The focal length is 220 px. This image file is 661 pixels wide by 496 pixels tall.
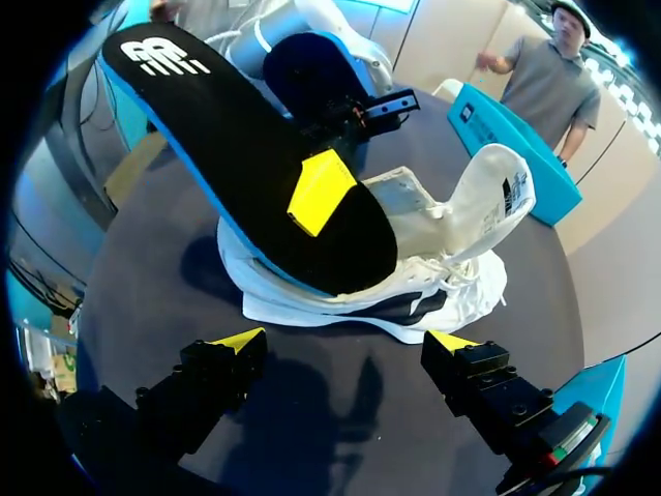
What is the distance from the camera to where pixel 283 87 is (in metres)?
0.132

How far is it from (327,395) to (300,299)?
0.341ft

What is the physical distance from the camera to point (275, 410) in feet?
0.482

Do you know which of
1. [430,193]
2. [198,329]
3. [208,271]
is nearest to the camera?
[198,329]

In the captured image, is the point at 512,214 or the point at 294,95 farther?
the point at 294,95

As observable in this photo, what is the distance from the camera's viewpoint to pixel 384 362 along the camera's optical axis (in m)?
0.181

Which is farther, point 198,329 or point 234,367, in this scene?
point 198,329

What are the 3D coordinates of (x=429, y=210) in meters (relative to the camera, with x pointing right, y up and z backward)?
(0.072, 0.028, -0.145)

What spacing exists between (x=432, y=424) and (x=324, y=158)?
0.251m

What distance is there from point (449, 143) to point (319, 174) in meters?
0.478

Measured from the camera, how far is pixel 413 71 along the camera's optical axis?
1.304 meters

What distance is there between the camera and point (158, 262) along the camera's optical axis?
0.193m

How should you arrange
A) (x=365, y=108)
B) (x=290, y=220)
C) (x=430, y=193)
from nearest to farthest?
(x=290, y=220)
(x=365, y=108)
(x=430, y=193)

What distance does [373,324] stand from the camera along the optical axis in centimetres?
19.6

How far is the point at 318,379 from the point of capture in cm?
16.7

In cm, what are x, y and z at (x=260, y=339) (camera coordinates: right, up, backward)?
(-3.6, -4.5, -9.8)

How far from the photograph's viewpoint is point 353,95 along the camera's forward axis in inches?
5.20

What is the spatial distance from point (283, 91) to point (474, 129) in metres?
0.489

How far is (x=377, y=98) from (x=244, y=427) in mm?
283

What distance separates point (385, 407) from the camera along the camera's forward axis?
15.8 cm

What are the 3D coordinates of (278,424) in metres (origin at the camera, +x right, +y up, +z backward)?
(-0.049, -0.152, -0.141)

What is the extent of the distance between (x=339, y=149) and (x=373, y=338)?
0.166 m
